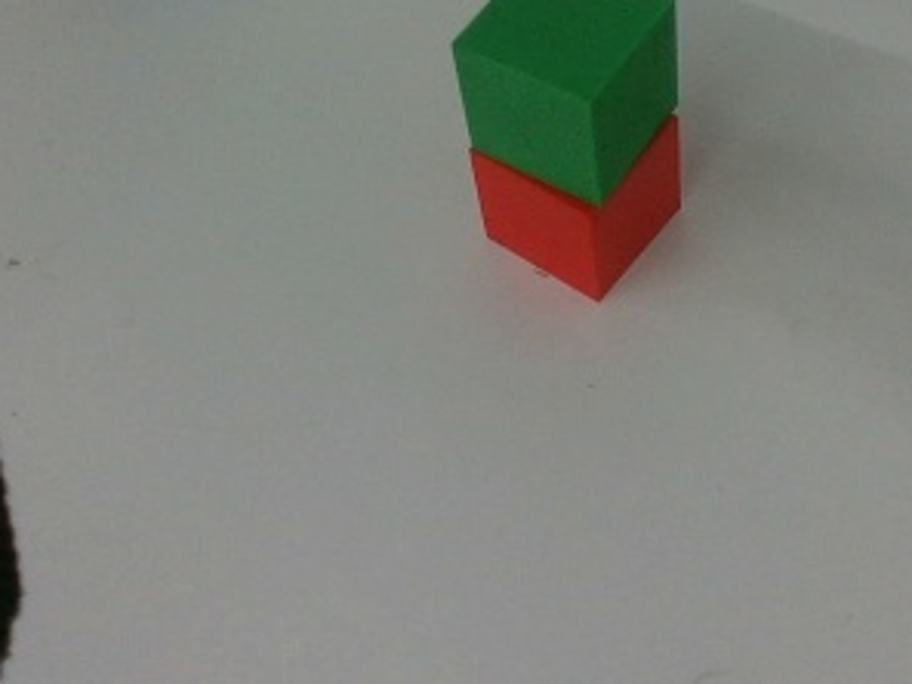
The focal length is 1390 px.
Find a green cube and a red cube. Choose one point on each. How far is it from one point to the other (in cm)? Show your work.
Green cube: pixel (568, 66), depth ≈ 40.3 cm
Red cube: pixel (571, 217), depth ≈ 44.4 cm
Gap in the image plane ≈ 4.6 cm
Depth gap = 44.4 - 40.3 = 4.1 cm
Total distance = √(gap in the image plane² + depth gap²) = √(4.6² + 4.1²) = 6.2 cm
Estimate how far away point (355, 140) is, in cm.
52.9
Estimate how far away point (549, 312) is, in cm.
47.1
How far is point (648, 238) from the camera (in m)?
0.480
